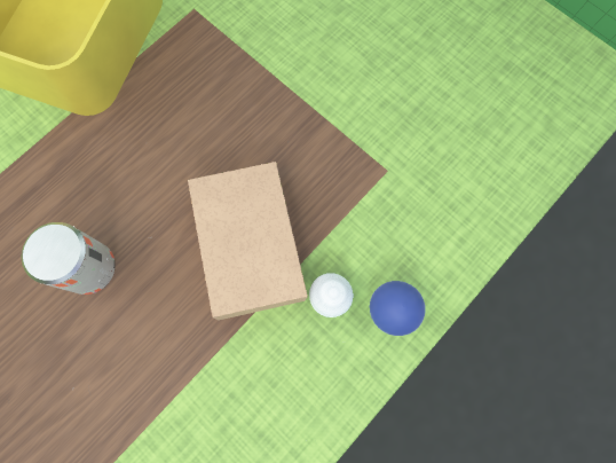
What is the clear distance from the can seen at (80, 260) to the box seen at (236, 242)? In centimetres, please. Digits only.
12.4
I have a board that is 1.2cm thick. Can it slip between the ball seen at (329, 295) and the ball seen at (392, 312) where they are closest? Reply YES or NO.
YES
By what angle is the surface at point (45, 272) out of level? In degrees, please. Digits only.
0
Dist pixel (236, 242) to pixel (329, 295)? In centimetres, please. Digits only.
13.4
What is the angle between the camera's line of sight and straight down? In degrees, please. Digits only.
15
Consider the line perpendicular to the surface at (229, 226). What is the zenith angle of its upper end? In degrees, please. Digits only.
0
